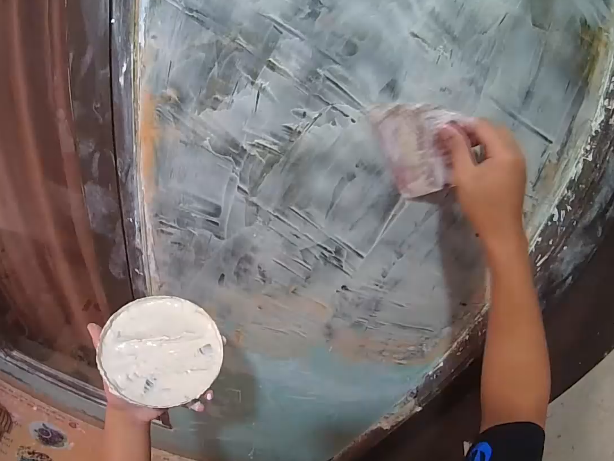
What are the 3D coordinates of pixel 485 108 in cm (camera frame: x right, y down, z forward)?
(21.3, -14.0, 35.0)

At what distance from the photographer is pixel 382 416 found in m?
0.788

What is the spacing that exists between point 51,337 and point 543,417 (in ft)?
6.184

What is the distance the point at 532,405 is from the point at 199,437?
1.087 meters

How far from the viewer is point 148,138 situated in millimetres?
403

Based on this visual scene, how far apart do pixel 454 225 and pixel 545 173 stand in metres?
0.155

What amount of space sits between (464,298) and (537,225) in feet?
0.563

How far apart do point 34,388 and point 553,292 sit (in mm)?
1735

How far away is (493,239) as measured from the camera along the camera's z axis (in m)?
0.304

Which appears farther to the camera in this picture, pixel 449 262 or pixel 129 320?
pixel 449 262

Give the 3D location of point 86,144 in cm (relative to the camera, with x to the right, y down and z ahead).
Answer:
(-31.1, -13.0, 41.9)

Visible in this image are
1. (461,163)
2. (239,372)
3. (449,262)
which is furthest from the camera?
(239,372)

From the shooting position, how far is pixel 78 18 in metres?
0.312

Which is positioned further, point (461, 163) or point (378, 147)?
point (378, 147)

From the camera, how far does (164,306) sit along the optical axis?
1.329ft

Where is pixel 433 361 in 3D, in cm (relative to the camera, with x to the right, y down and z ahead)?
(26.2, 25.1, 63.1)

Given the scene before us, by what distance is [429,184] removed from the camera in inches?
15.69

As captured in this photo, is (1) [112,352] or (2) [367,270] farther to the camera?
(2) [367,270]

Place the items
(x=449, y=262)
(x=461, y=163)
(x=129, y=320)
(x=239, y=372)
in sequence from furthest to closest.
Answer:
(x=239, y=372), (x=449, y=262), (x=129, y=320), (x=461, y=163)

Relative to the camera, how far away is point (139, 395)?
1.067 feet

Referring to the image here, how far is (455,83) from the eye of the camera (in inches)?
13.38

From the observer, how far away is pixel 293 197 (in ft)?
1.462

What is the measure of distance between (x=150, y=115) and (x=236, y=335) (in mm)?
422
